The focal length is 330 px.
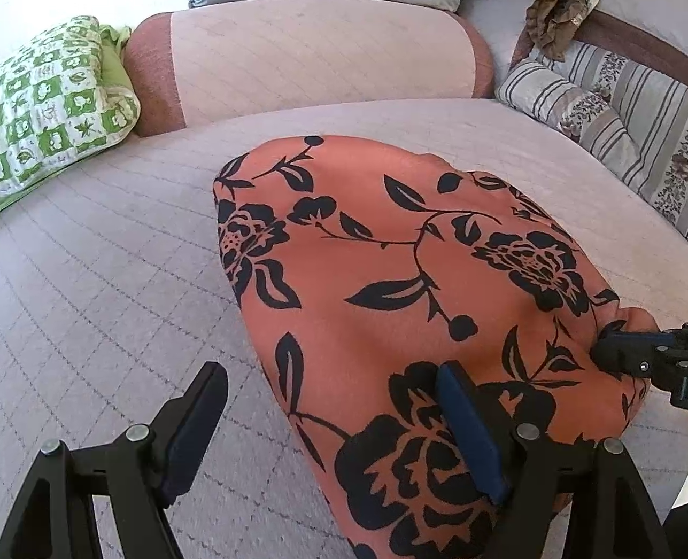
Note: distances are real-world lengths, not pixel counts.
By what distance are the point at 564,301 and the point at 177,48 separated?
0.592 m

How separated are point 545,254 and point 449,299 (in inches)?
3.42

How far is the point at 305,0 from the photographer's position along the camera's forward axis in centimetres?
45.1

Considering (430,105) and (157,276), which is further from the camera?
(430,105)

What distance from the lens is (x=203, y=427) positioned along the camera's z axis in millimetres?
84

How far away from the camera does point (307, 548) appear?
10.8 cm

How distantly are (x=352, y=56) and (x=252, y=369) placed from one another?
55.7cm

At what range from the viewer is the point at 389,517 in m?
0.078

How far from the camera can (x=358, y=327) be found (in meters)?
0.119

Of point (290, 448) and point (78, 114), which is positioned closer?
point (290, 448)

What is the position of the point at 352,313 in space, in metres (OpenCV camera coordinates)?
(0.003, 0.013, 0.123)

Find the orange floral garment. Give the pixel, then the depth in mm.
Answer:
(400, 297), 130 mm

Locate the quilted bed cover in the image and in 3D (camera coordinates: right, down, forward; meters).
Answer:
(79, 297), at (-0.204, 0.014, 0.192)

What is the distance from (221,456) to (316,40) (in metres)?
0.597

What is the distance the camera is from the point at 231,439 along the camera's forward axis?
0.472 ft

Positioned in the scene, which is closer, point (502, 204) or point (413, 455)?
point (413, 455)

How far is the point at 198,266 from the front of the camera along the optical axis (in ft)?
0.734

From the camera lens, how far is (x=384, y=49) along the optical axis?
1.666ft

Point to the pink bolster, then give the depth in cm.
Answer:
(309, 55), 46.4 cm

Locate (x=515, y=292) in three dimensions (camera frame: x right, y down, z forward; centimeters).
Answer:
(8.0, 0.6, 13.8)
